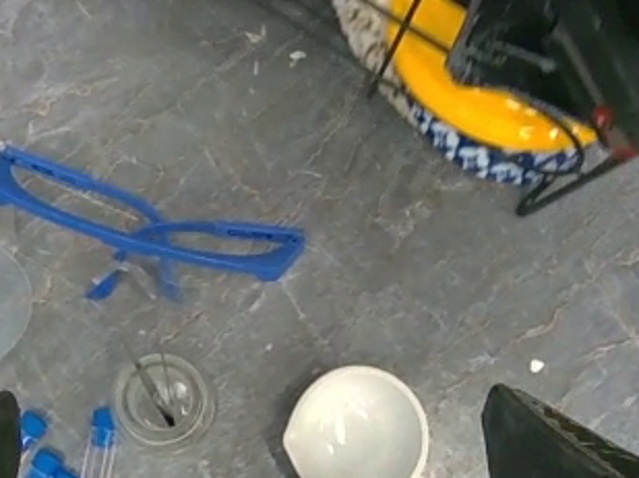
The distance from the camera to the spot at [139, 270] is 376 mm.
The distance from the camera to the spot at [154, 166] is 412 mm.
The distance from the camera to the spot at [606, 67] is 222 mm.
The distance from the camera to the spot at [269, 193] is 418 mm.
The distance from the camera to the spot at [197, 367] is 391 mm.
The distance from the camera to the spot at [507, 181] is 437 mm.
In the real scene, the spot at [269, 193] and the spot at [139, 270] are separated by 81 mm, point to point.
